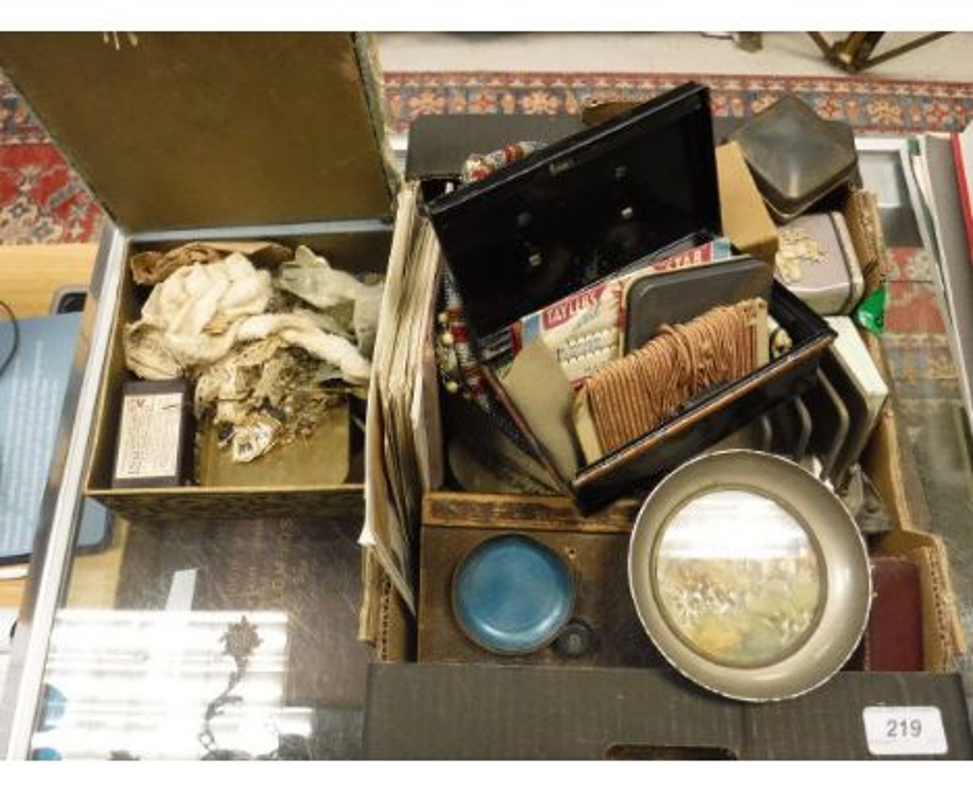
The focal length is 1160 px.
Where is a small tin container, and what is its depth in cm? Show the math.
Pixel: (820, 262)
Edges: (799, 219), (845, 312)
Size in the image = √((845 − 799)² + (312 − 219)²) = 104 px
True size ≈ 7.3 cm
Distance from the camera = focal length × true size ÷ size in the image = 1160 × 7.3 ÷ 104 = 81.4 cm
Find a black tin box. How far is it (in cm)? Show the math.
Pixel: (601, 237)
Edges: (539, 150), (734, 429)
Size in the image = √((734 − 539)² + (429 − 150)²) = 340 px
True size ≈ 21.1 cm
Distance from the camera = focal length × true size ÷ size in the image = 1160 × 21.1 ÷ 340 = 72.0 cm
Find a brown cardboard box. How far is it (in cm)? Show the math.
Pixel: (743, 206)
Edges: (724, 144), (764, 260)
Size in the image = √((764 − 724)² + (260 − 144)²) = 123 px
True size ≈ 8.3 cm
Distance from the camera = focal length × true size ÷ size in the image = 1160 × 8.3 ÷ 123 = 78.3 cm
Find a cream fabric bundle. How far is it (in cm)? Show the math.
Pixel: (223, 323)
Edges: (129, 325), (354, 346)
Size in the image = √((354 − 129)² + (346 − 325)²) = 226 px
True size ≈ 16.0 cm
Distance from the camera = focal length × true size ÷ size in the image = 1160 × 16.0 ÷ 226 = 82.1 cm
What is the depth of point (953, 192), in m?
0.865
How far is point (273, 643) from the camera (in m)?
0.795
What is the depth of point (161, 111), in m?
0.729
